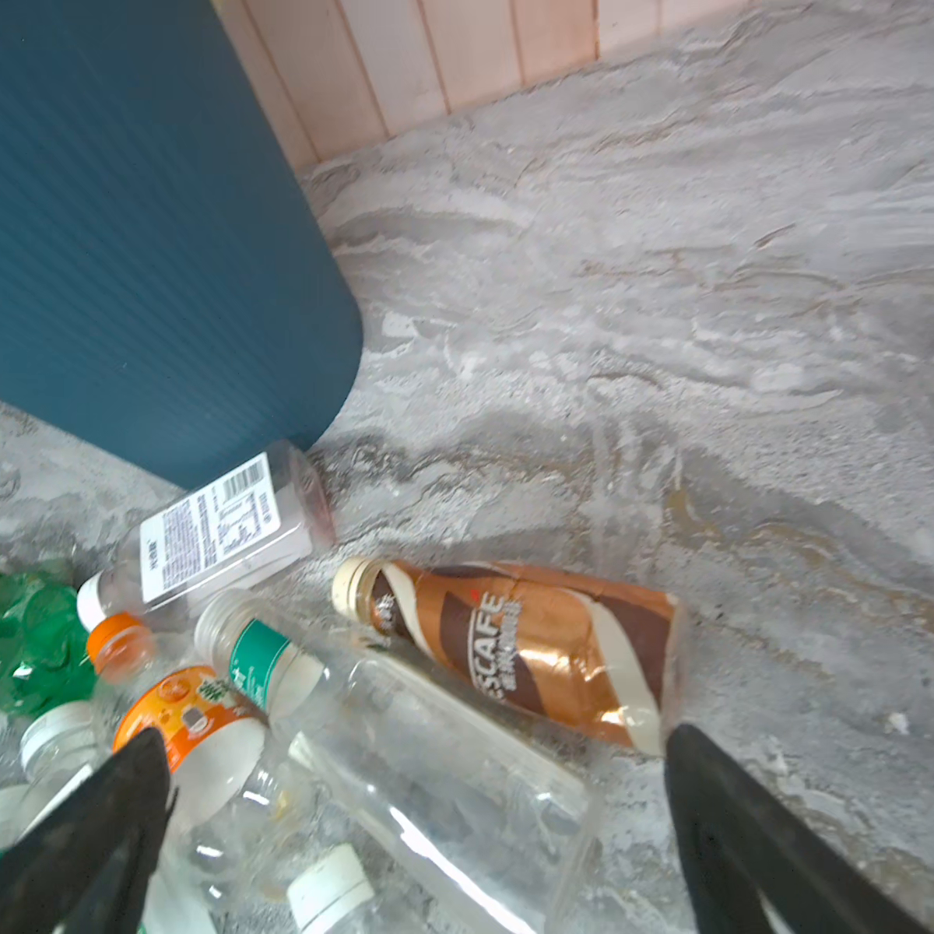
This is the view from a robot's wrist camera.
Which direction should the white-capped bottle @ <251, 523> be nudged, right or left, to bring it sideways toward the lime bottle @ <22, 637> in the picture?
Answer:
left
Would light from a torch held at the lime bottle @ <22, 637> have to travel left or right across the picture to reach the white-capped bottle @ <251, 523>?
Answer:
right
